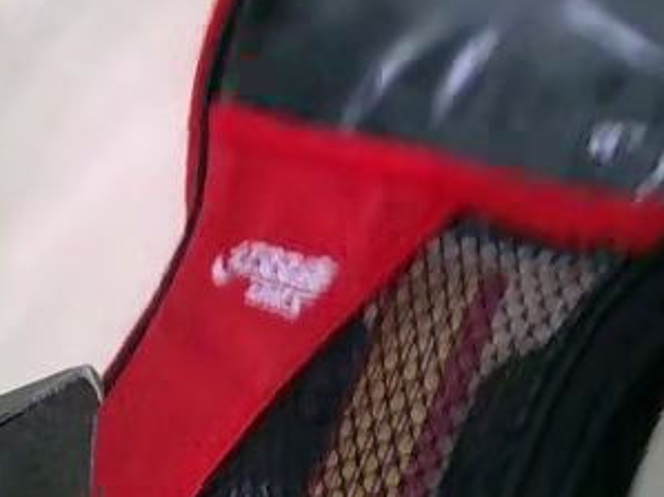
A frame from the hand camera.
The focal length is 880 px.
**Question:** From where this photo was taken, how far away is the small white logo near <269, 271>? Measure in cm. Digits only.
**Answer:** 19

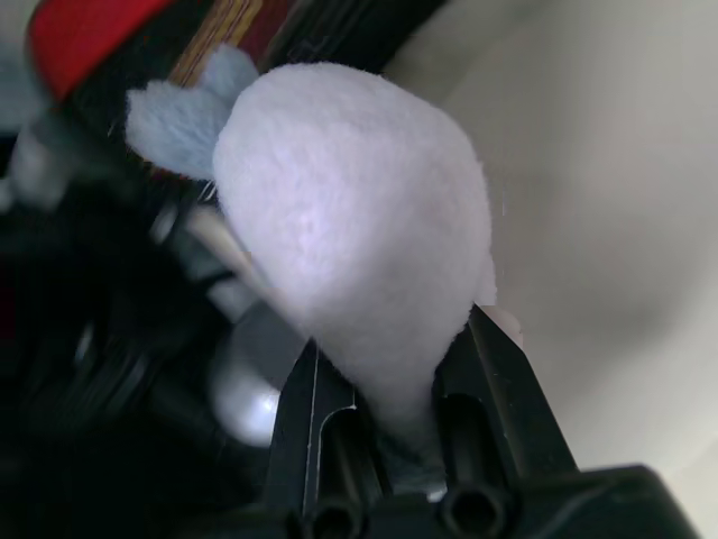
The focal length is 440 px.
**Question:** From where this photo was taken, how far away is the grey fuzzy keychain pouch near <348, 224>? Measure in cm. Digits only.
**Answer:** 6

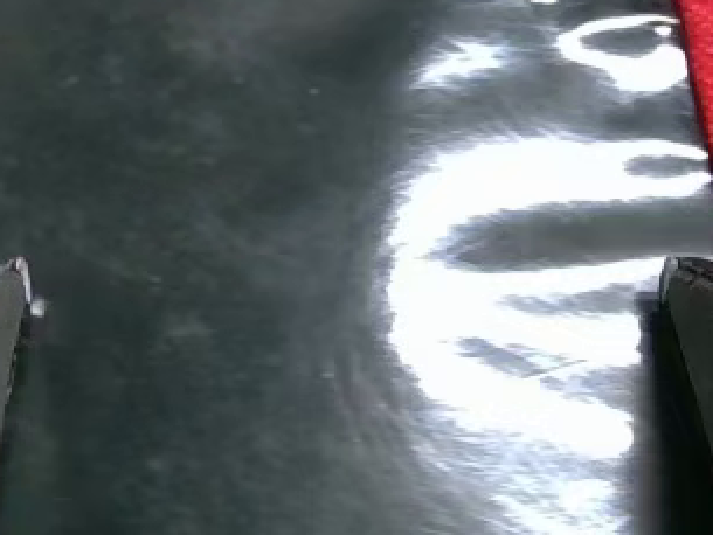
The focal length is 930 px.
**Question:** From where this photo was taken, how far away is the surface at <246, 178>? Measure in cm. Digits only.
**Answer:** 11

